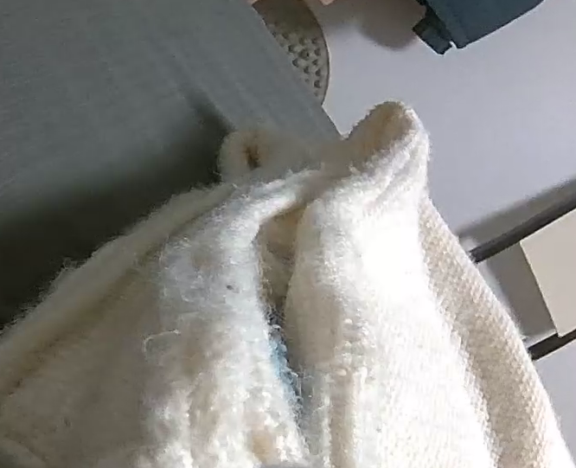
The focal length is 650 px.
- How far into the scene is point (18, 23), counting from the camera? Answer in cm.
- 21.3cm
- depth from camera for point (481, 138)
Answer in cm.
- 160.9cm
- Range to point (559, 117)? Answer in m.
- 1.555m
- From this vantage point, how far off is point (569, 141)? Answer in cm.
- 156.9cm
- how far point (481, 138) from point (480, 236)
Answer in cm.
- 26.0cm
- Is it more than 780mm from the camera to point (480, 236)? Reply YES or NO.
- YES
